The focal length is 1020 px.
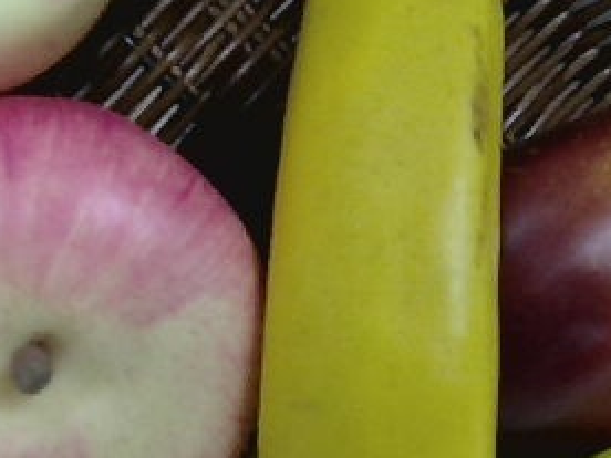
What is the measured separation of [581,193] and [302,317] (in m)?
0.066

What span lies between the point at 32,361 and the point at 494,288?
0.075 m

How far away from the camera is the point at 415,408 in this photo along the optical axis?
0.154 metres

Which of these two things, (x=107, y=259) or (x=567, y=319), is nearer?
(x=107, y=259)

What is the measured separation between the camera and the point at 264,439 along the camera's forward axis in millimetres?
166

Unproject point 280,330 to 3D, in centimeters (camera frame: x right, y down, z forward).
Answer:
(-0.4, 1.7, 16.6)

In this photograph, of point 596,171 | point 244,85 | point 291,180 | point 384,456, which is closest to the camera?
point 384,456

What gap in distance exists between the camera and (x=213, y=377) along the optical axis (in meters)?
0.167

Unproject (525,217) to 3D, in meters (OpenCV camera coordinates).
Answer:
(0.042, -0.002, 0.196)

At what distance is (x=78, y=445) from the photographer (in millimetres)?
158

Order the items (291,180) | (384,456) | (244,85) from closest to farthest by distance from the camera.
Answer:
1. (384,456)
2. (291,180)
3. (244,85)

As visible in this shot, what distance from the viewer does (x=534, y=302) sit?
0.631ft

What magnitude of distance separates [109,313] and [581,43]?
0.145m

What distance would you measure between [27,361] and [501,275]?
8.9 centimetres

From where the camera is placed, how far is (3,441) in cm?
15.6

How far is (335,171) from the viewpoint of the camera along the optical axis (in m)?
0.167

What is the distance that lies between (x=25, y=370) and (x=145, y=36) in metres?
0.093

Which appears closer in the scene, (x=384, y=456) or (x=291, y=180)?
(x=384, y=456)

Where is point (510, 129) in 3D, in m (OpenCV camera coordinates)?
(0.050, -0.024, 0.250)

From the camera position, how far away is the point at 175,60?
22.5cm

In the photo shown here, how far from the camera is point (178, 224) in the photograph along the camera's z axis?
0.168 m

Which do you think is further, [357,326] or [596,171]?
[596,171]

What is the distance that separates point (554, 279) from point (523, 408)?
2.6 centimetres
